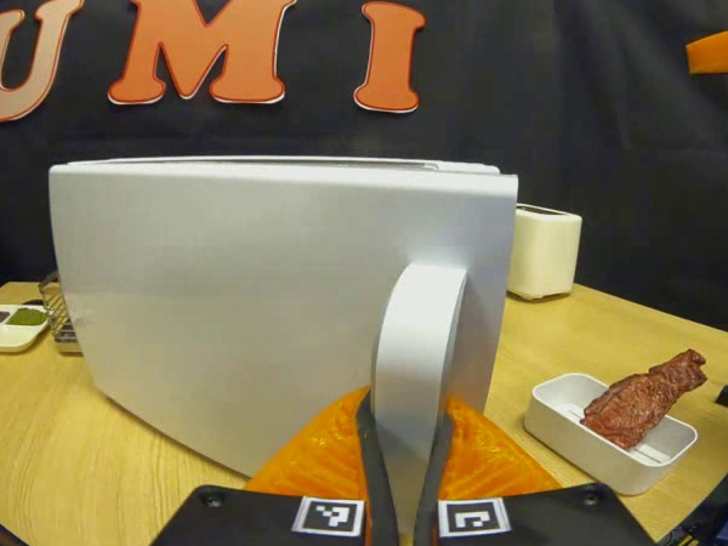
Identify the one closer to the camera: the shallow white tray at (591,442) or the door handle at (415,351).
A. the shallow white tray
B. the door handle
B

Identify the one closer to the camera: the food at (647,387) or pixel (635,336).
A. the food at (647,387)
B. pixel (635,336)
A

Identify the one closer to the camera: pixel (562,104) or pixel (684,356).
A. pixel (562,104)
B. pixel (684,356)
B

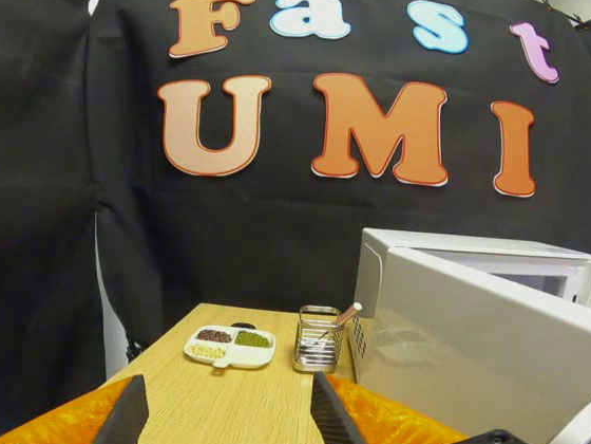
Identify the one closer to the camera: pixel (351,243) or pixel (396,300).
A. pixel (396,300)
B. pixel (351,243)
A

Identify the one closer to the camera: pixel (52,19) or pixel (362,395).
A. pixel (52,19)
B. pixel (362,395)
B

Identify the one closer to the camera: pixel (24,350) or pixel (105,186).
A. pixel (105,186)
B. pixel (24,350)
B

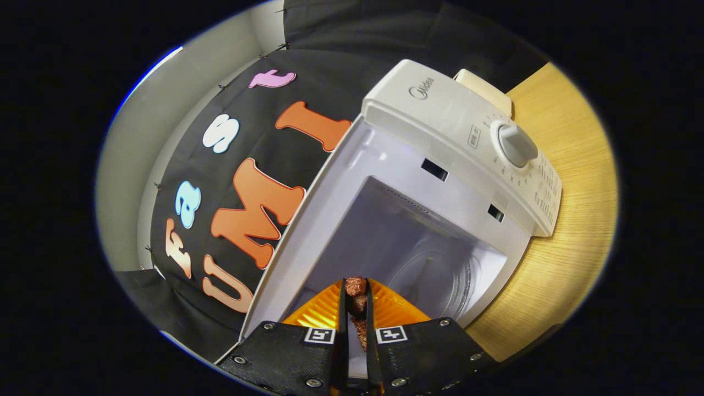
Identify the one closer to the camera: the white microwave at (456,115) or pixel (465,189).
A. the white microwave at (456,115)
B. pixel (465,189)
A

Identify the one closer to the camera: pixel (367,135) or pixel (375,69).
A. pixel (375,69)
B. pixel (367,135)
B

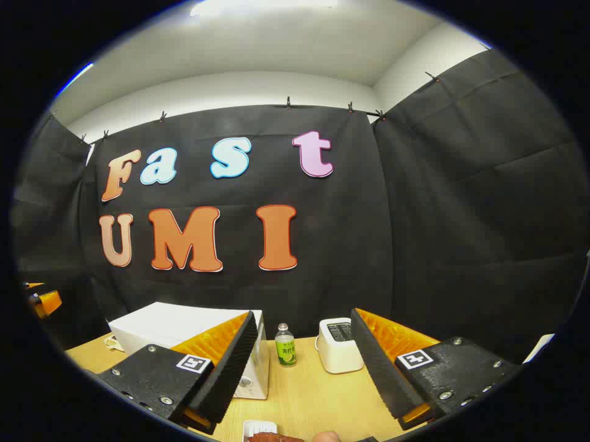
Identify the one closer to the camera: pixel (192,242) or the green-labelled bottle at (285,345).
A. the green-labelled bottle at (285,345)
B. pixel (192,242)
A

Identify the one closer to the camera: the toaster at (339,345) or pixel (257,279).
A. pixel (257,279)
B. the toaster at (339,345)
B

